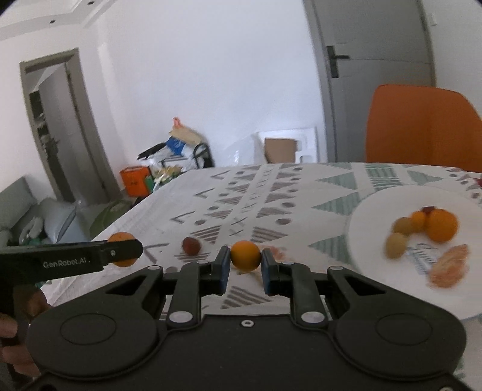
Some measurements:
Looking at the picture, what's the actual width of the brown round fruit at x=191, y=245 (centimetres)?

About 2.6 cm, judging by the image.

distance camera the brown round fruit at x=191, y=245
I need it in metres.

0.280 m, roughly.

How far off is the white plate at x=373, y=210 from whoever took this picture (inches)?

That's 9.5 in.

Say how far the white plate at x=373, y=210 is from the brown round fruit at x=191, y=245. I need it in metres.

Roughly 0.231 m.

